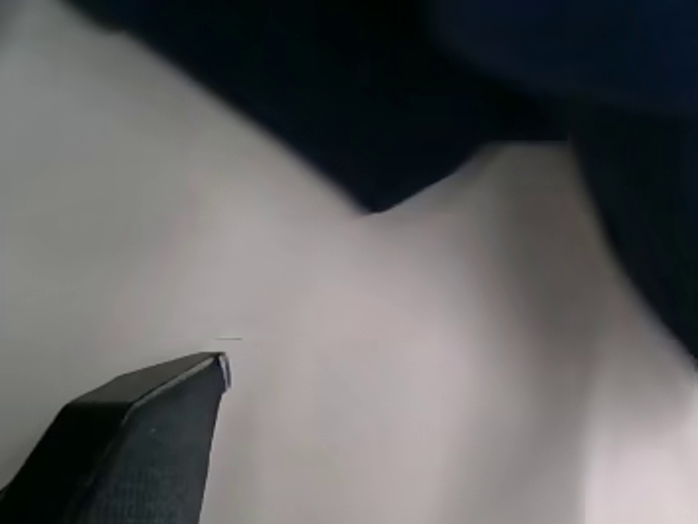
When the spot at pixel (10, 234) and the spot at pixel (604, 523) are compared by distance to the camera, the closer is the spot at pixel (10, 234).
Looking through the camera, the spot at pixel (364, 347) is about 131 millimeters away.
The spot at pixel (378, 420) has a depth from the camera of 128 millimeters.
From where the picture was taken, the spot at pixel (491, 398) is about 137 millimeters away.
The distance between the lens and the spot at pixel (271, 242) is 128 millimeters.
